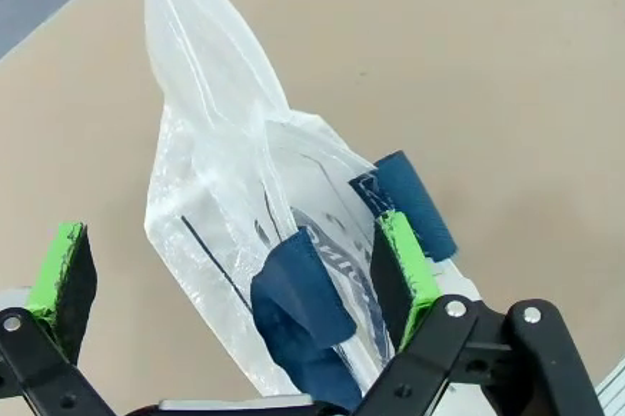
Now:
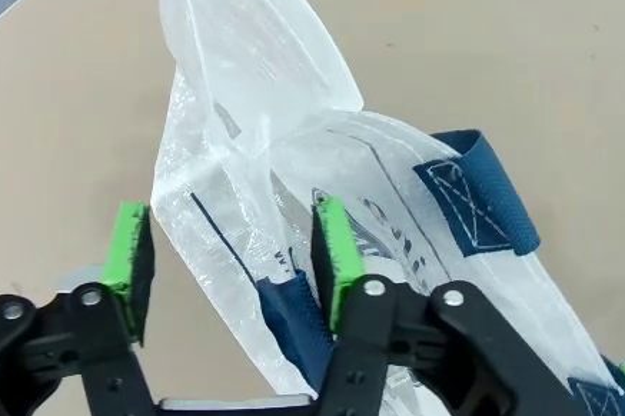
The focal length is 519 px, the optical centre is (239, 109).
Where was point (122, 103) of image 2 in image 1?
[118, 132]
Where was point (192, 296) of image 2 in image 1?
[187, 309]
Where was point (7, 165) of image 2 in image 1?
[15, 191]
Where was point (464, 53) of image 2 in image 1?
[433, 75]
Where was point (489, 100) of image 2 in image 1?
[460, 118]
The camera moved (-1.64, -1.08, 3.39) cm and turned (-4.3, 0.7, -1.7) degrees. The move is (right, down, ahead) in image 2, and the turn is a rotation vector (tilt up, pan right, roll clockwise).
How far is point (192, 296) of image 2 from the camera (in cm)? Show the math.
In image 1: (187, 309)
Lens distortion: too large to triangulate
Estimated depth ≈ 37.4 cm
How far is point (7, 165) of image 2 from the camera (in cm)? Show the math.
In image 1: (15, 191)
Lens distortion: too large to triangulate
Estimated depth ≈ 38.5 cm
